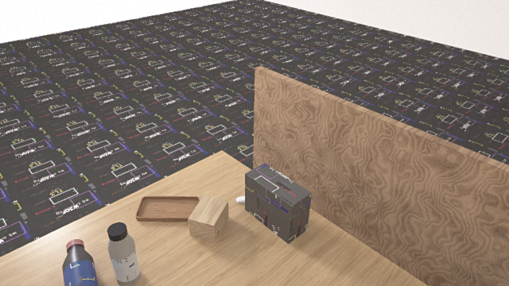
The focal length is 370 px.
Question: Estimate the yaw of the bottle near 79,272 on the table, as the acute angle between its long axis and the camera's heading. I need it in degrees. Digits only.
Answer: 29

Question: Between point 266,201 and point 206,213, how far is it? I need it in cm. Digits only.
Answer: 12.1

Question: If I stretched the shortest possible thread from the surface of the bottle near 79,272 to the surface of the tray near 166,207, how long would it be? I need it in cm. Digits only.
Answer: 11.3

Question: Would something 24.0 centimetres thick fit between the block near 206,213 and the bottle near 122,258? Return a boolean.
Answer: False

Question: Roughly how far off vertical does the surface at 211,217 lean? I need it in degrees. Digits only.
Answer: 90

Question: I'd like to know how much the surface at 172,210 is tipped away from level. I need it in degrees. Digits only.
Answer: 0

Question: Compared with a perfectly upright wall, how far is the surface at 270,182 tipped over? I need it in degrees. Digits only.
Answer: 90

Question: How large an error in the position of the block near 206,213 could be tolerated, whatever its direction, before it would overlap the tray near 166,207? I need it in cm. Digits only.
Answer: 0.6

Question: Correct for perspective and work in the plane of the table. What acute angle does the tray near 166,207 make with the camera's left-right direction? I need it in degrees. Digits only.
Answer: 0

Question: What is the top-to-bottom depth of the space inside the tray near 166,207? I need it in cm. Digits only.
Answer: 0.9

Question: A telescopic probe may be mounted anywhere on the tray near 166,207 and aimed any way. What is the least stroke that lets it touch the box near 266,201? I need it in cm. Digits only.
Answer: 10.1

